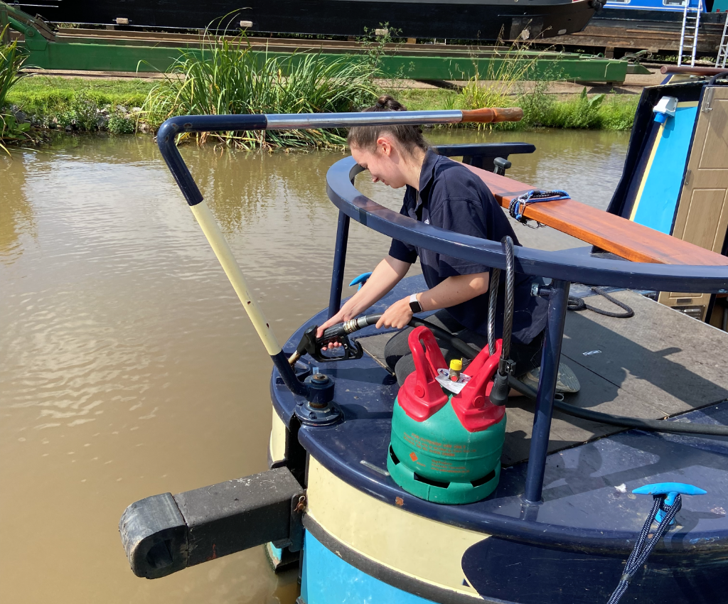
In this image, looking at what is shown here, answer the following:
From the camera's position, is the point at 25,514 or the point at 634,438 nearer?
the point at 634,438

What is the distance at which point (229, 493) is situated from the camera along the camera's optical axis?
76.2 inches

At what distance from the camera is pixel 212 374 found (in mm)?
3535

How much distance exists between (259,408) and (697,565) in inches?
84.1

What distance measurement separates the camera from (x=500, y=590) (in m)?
1.72

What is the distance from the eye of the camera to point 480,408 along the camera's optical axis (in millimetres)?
1595

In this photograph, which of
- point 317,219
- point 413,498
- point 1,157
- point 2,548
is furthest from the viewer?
point 1,157

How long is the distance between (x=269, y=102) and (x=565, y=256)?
7482 mm

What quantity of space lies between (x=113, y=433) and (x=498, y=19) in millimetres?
14344

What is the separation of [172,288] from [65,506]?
1976 millimetres

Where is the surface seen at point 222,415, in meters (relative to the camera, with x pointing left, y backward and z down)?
(0.71, -3.24, 0.56)

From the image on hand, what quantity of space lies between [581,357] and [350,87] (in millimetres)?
7201

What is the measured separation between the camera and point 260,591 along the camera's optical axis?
2357 millimetres

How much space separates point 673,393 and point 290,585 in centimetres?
157

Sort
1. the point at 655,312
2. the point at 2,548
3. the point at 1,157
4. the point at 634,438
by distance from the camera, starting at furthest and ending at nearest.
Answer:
the point at 1,157 → the point at 655,312 → the point at 2,548 → the point at 634,438

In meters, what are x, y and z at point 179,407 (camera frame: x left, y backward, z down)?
(0.93, -3.27, 0.53)

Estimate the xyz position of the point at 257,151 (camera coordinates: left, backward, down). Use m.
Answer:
(1.31, -7.99, -1.85)

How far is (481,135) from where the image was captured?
9.65 meters

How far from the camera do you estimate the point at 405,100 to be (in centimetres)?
1090

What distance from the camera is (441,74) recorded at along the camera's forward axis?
12008 millimetres

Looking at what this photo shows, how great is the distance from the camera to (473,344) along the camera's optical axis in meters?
2.30

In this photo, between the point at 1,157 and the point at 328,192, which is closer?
the point at 328,192

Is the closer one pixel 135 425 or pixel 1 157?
pixel 135 425
